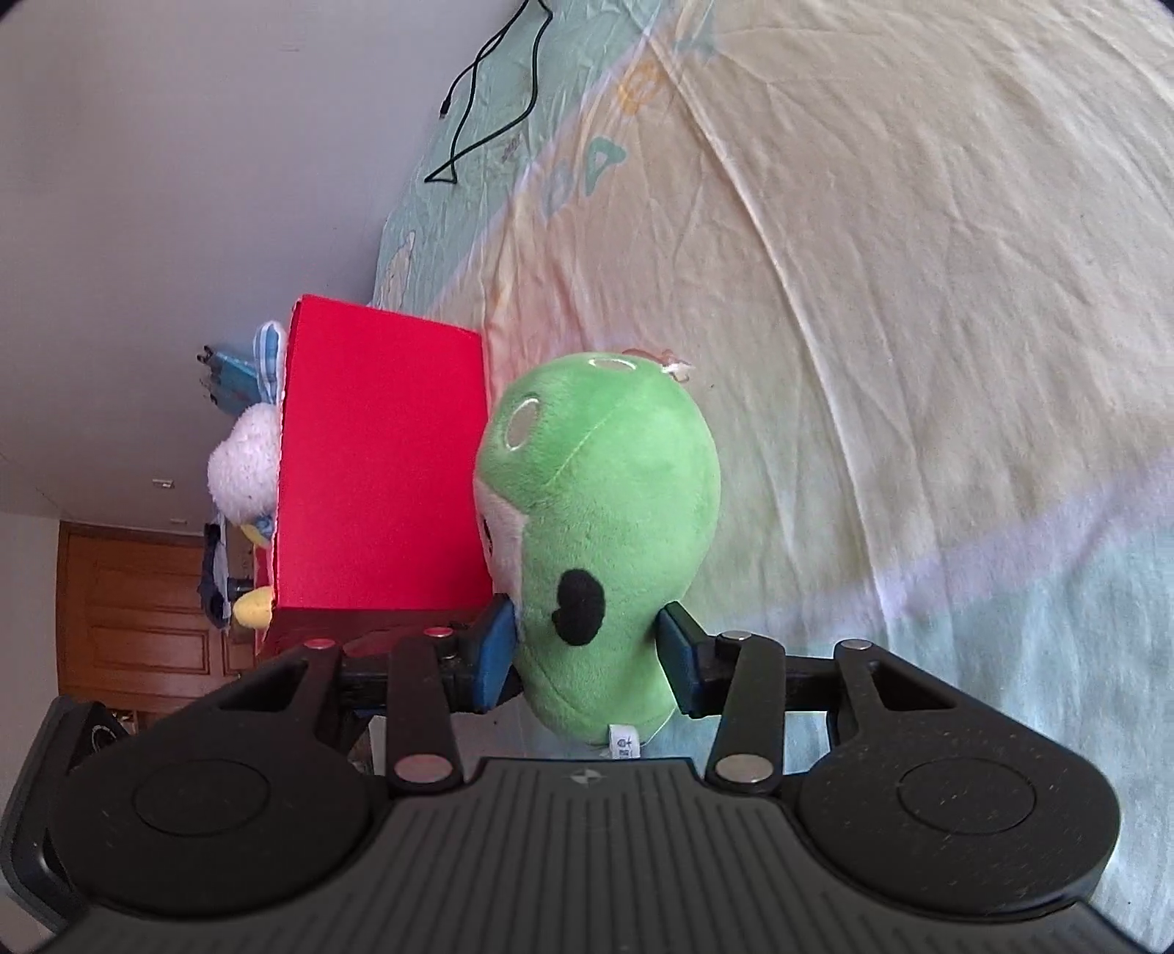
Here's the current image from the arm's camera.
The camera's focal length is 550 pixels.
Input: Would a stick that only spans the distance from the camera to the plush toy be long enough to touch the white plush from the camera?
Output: no
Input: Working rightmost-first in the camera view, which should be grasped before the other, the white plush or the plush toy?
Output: the plush toy
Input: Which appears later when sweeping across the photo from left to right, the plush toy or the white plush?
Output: the plush toy
